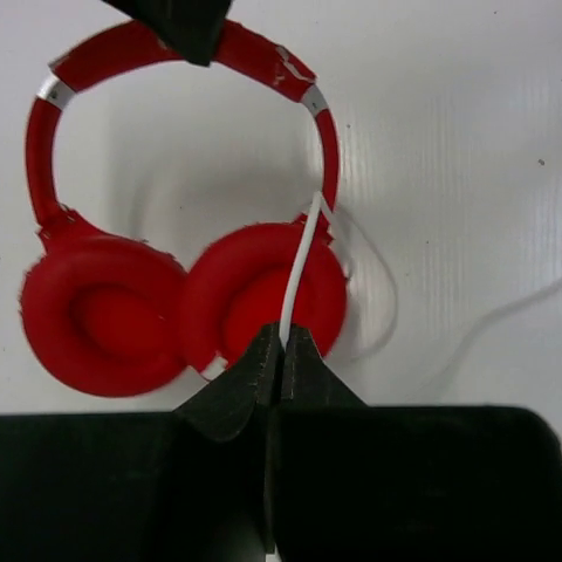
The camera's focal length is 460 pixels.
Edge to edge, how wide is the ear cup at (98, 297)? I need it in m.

It measures about 0.073 meters.

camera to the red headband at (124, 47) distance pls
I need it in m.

Around 0.233 meters.

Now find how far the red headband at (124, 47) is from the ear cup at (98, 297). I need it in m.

0.129 meters or so.

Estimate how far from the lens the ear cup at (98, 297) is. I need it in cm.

The depth is 22.8 centimeters.

